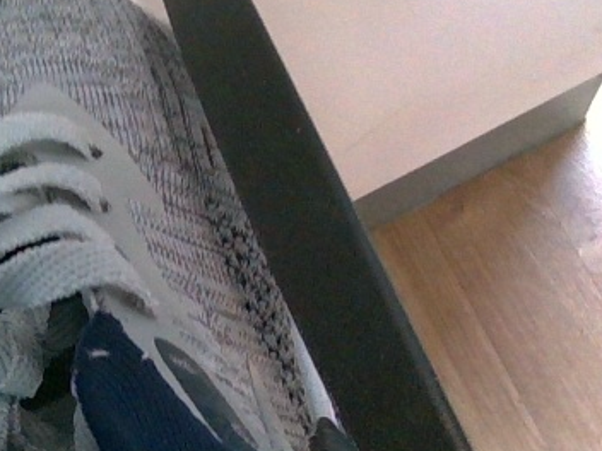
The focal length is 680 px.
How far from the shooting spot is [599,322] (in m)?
0.68

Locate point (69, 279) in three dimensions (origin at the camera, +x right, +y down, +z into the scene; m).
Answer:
(-0.030, 0.007, 0.085)

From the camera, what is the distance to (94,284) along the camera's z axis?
0.283 ft

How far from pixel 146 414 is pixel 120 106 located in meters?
0.10

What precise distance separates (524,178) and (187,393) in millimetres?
705

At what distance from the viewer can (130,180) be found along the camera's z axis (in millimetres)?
134

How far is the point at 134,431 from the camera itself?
0.07 metres

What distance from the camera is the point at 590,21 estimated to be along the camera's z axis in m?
0.51

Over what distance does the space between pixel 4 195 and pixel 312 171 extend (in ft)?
0.19

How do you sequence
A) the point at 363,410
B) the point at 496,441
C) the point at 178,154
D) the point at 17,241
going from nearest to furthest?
the point at 17,241 < the point at 363,410 < the point at 178,154 < the point at 496,441

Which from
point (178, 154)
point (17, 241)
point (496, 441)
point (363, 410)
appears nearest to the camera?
point (17, 241)

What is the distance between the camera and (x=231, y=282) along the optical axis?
0.14 metres

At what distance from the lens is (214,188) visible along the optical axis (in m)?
0.15

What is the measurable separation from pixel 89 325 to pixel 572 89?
63.3cm

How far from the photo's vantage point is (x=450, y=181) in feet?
2.36

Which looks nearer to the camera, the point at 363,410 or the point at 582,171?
the point at 363,410

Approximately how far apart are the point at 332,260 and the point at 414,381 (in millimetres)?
26

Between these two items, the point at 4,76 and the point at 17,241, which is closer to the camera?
the point at 17,241

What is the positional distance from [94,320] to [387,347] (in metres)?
0.06

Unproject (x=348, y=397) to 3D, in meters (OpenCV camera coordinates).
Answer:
(0.008, 0.030, 0.120)

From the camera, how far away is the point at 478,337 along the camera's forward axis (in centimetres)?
69.8

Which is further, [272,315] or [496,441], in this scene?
[496,441]

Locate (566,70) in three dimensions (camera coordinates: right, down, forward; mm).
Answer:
(208, -121, 577)
